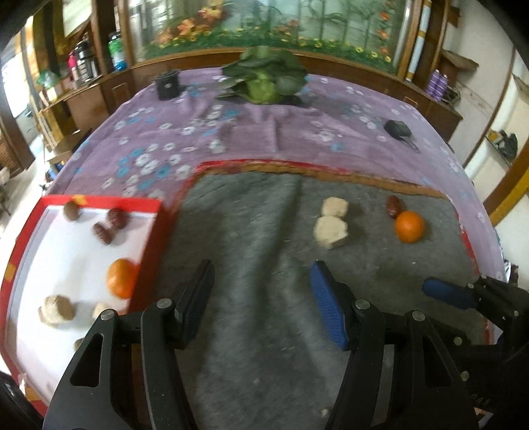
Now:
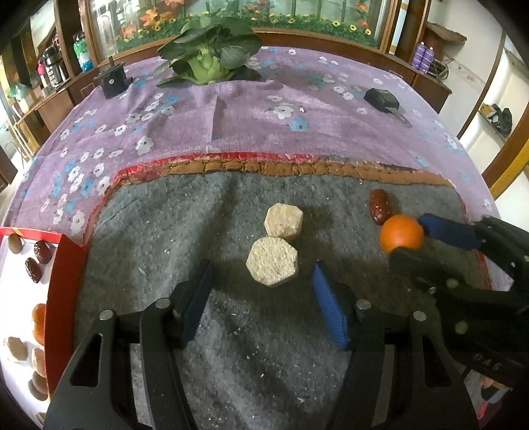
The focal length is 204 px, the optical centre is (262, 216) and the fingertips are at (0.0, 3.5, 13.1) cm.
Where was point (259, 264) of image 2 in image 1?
[322, 231]
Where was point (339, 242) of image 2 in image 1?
[367, 226]
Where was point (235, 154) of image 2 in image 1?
[298, 163]
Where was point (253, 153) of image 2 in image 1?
[311, 164]
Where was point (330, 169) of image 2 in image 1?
[361, 180]
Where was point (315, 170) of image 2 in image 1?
[351, 180]
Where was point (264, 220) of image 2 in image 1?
[322, 207]
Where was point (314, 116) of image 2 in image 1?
[348, 142]
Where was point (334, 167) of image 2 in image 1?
[363, 179]
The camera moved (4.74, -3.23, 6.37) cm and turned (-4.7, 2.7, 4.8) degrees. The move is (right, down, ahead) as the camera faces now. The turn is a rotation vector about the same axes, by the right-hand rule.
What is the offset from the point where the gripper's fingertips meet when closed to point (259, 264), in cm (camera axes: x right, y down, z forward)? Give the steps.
In image 1: (322, 231)
Lens distortion: small
Without the rotation = (322, 231) rotated by (4.7, -2.7, -4.8) degrees = (312, 210)
Shift in y = 210 - 264 = -54 px
Pixels from centre = 210 - 216 = -6 px
Depth = (focal length * move down - pixels from centre * move ahead) / shift = (204 * (-3.23) - (-6) * 6.37) / (-54) = (-658.92 - (-38.22)) / (-54) = -620.7 / (-54) = 11.5 cm
Right of the camera = (x - centre x) * depth / focal length = (259 - 262) * 11.5 / 204 = -0.2 cm
Down from the camera = (y - centre y) * depth / focal length = (264 - 216) * 11.5 / 204 = 2.7 cm
Offset = (right, down, depth) - fingertips = (-0.2, 2.7, 11.5) - (0.0, 3.5, 13.1) = (-0.2, -0.8, -1.6) cm
Would closing now pinch that exact spot? maybe
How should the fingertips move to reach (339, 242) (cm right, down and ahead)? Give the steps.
In image 1: (367, 226)
Lens distortion: small
Without the rotation = (367, 226) rotated by (4.7, -2.7, -4.8) degrees = (355, 201)
Shift in y = 201 - 242 = -41 px
Pixels from centre = 201 - 216 = -15 px
Depth = (focal length * move down - pixels from centre * move ahead) / shift = (204 * (-3.23) - (-15) * 6.37) / (-41) = (-658.92 - (-95.55)) / (-41) = -563.37 / (-41) = 13.7 cm
Right of the camera ≈ 5.5 cm
Down from the camera ≈ 1.9 cm
Offset = (right, down, depth) - fingertips = (5.5, 1.9, 13.7) - (0.0, 3.5, 13.1) = (5.5, -1.6, 0.6) cm
Would closing now pinch that exact spot? no
